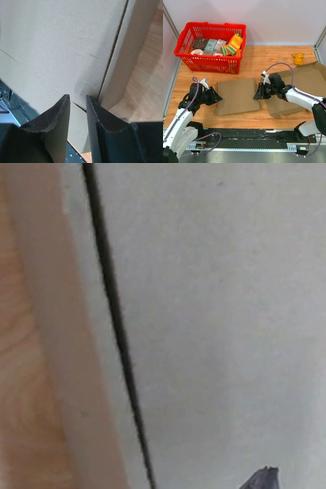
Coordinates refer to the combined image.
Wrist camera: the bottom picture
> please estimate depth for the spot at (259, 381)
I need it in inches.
~7.1 in.
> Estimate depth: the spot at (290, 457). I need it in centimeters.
~18.7 cm.
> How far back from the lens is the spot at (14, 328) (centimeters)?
~21.4 cm.
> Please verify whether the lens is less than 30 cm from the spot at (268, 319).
Yep.
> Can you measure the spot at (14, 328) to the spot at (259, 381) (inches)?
~3.0 in.
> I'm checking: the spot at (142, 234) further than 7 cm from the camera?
Yep.
